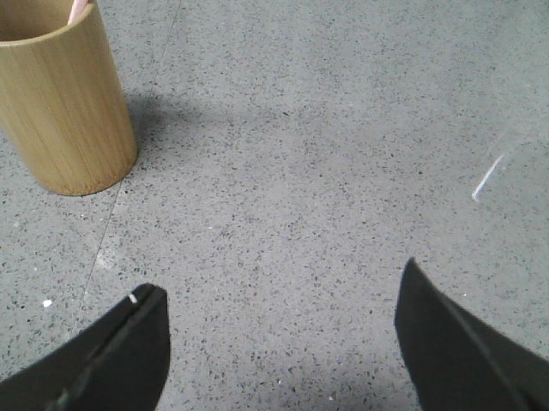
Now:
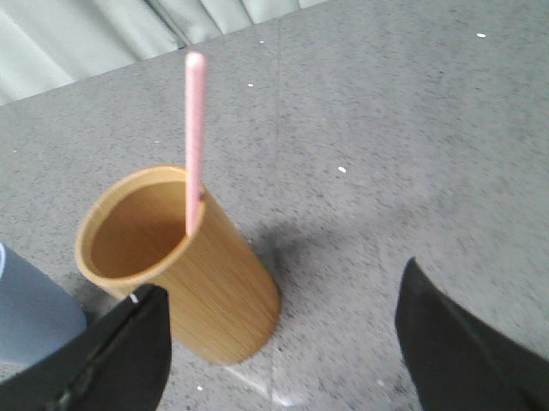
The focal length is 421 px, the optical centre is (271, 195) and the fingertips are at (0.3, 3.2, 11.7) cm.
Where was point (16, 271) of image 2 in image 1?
out of view
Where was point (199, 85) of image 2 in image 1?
out of view
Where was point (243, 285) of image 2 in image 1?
[107, 112]
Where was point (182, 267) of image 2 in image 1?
[52, 49]
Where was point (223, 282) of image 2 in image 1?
[89, 95]
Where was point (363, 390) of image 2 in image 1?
[194, 230]
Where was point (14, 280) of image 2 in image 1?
out of view
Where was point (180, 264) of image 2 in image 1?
[52, 45]
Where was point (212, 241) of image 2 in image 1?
[90, 44]
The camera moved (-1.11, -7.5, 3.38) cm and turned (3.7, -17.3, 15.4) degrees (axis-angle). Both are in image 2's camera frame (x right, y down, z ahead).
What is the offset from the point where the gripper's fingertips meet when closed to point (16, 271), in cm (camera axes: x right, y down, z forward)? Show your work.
In image 1: out of view, so can't triangulate
Estimated depth ≈ 30.5 cm
Right of the camera ≈ -18.3 cm
Down from the camera ≈ 5.5 cm
Offset = (right, down, depth) - fingertips = (-18.3, 5.5, 30.5) - (0.3, 3.2, 11.7) = (-18.6, 2.3, 18.8) cm
Between the fingers? no
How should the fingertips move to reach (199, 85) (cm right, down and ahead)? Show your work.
In image 1: out of view, so can't triangulate
Estimated depth ≈ 17.1 cm
Right of the camera = (x - centre x) × depth / focal length = (199 - 271) × 17.1 / 421 = -2.9 cm
Down from the camera = (y - centre y) × depth / focal length = (85 - 195) × 17.1 / 421 = -4.5 cm
Offset = (right, down, depth) - fingertips = (-2.9, -4.5, 17.1) - (0.3, 3.2, 11.7) = (-3.2, -7.7, 5.4) cm
Between the fingers? no
